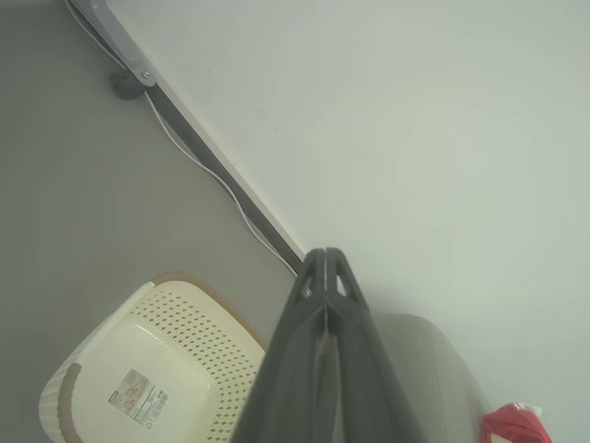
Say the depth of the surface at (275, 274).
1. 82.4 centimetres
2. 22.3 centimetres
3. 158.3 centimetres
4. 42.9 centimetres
1. 82.4 centimetres
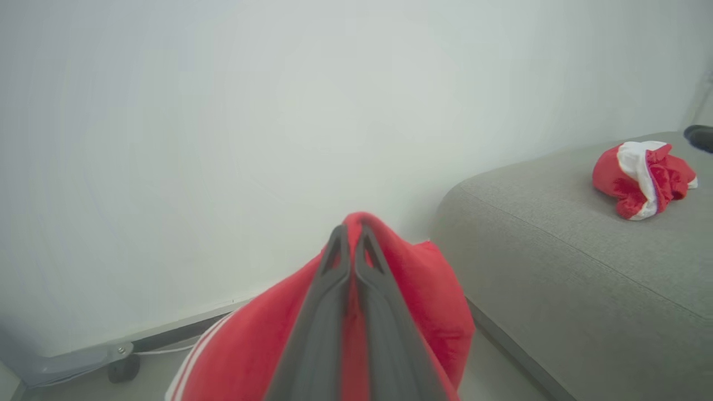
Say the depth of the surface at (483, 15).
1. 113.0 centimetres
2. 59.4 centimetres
2. 59.4 centimetres
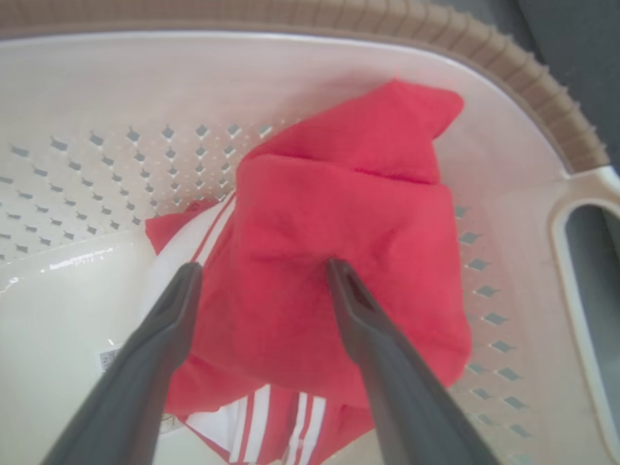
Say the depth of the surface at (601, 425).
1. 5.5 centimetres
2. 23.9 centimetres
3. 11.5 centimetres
3. 11.5 centimetres
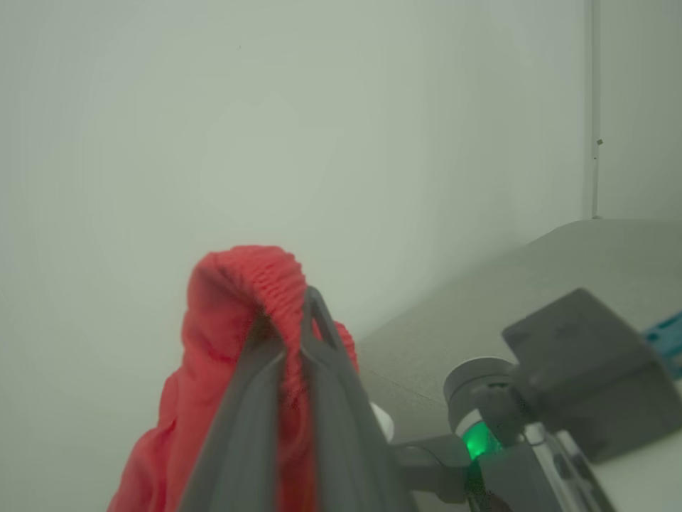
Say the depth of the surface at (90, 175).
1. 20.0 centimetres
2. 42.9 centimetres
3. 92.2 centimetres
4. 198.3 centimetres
2. 42.9 centimetres
